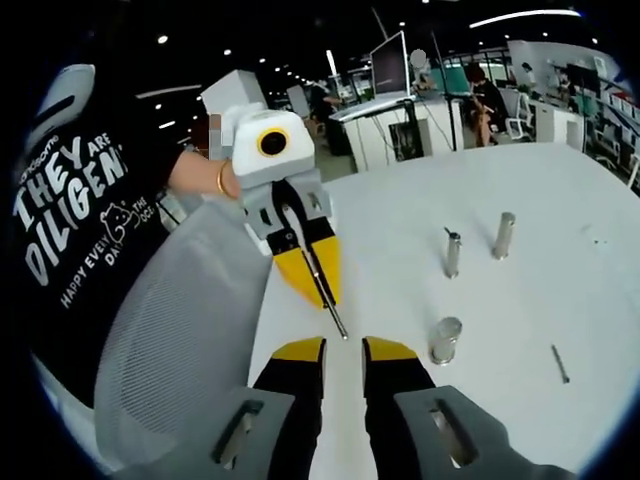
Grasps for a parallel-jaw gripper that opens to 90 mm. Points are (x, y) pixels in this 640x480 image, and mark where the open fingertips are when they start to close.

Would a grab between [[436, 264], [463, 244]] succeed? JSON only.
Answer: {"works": true}

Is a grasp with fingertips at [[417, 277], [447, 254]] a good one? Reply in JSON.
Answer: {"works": false, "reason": "finger_hits_object"}

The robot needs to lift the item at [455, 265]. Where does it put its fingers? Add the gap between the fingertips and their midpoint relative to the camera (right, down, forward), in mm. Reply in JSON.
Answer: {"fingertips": [[434, 266], [467, 244]], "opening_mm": 55, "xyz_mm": [137, 14, 218]}

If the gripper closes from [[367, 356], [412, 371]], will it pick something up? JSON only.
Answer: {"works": false, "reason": "misses"}

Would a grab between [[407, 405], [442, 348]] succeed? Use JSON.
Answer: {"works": false, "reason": "finger_hits_object"}

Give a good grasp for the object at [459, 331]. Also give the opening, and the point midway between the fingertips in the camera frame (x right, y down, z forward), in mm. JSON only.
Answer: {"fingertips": [[423, 336], [466, 348]], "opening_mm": 42, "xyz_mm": [94, 84, 148]}

